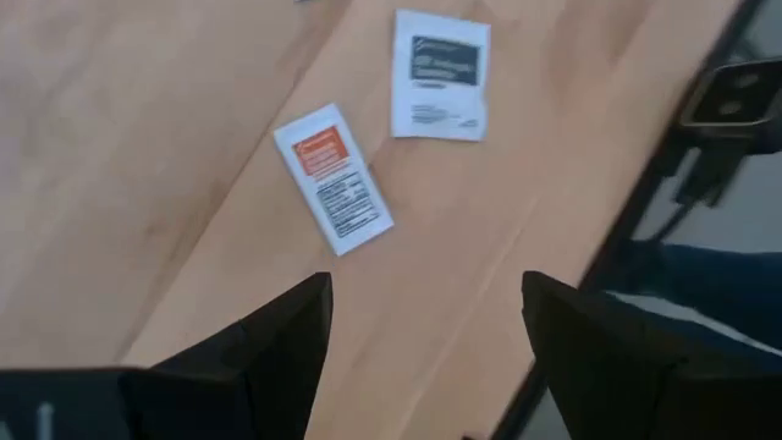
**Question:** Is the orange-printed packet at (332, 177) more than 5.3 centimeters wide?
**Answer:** No.

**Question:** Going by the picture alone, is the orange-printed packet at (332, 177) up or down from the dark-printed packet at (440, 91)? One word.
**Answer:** Down.

